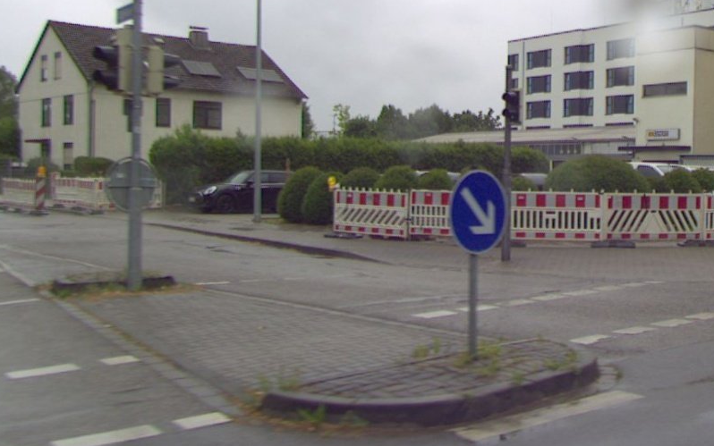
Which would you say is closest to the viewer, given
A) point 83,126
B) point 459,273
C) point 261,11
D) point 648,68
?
point 459,273

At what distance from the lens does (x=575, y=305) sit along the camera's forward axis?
9985 mm

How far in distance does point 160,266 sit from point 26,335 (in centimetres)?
538

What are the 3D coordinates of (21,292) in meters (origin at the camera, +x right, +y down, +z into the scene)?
(-3.85, 0.77, 11.24)

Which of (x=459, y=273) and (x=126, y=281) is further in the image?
(x=459, y=273)

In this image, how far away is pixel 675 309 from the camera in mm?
9639

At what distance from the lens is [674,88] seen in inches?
1429

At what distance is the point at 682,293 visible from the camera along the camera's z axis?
1097 cm

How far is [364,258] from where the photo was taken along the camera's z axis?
16.0m

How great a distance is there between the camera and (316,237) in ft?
63.7

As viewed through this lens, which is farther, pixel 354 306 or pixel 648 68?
pixel 648 68

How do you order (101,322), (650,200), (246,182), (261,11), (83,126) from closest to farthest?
1. (101,322)
2. (650,200)
3. (261,11)
4. (246,182)
5. (83,126)

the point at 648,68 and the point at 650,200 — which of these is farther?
the point at 648,68

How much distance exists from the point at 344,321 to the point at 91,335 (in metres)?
2.29

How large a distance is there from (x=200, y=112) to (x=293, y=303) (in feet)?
175

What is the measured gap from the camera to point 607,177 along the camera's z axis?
67.0 feet

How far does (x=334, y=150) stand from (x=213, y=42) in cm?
3112

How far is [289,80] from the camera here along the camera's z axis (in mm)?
62346

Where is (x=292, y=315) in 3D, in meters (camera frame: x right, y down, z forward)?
(-0.63, 0.91, 9.31)

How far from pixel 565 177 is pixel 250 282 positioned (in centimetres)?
1074

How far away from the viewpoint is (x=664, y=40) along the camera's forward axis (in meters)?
34.3

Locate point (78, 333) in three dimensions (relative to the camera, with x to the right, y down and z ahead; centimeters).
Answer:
(-244, 94, 852)

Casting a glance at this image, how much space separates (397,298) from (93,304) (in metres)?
3.33
